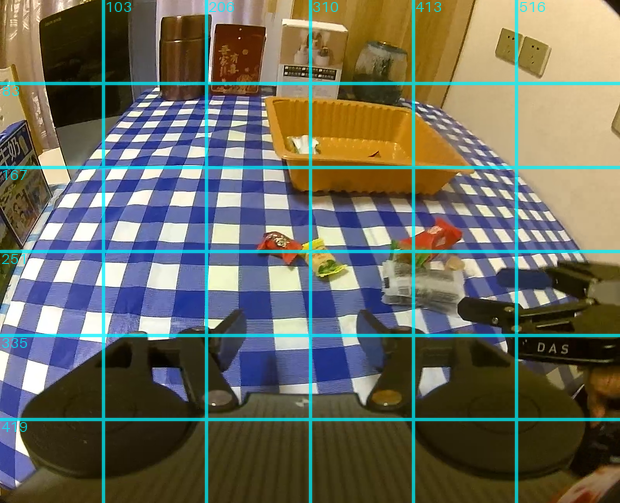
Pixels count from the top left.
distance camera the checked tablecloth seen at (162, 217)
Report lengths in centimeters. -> approx. 29.2 centimeters
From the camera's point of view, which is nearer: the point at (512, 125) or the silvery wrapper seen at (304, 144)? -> the silvery wrapper seen at (304, 144)
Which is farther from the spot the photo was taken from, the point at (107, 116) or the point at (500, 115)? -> the point at (107, 116)
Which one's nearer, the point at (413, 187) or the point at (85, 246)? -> the point at (85, 246)
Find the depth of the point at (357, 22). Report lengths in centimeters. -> approx. 56.4 centimeters
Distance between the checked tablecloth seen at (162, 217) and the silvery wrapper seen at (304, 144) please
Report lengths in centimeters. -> approx. 22.6 centimeters
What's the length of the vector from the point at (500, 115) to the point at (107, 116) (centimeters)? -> approx. 111.4 centimeters
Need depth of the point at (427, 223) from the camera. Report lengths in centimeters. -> approx. 35.3 centimeters
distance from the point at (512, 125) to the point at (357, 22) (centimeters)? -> approx. 46.9 centimeters
